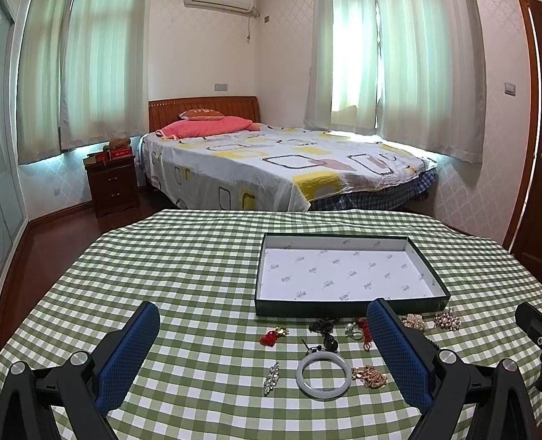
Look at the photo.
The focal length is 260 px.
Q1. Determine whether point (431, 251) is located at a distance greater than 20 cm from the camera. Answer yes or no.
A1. yes

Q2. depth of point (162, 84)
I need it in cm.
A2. approx. 224.1 cm

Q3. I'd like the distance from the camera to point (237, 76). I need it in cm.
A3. approx. 276.5 cm

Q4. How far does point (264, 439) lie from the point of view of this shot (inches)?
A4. approx. 7.6 in

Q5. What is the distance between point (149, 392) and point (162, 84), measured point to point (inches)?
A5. approx. 108.5 in

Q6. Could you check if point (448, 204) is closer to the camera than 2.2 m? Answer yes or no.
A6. yes

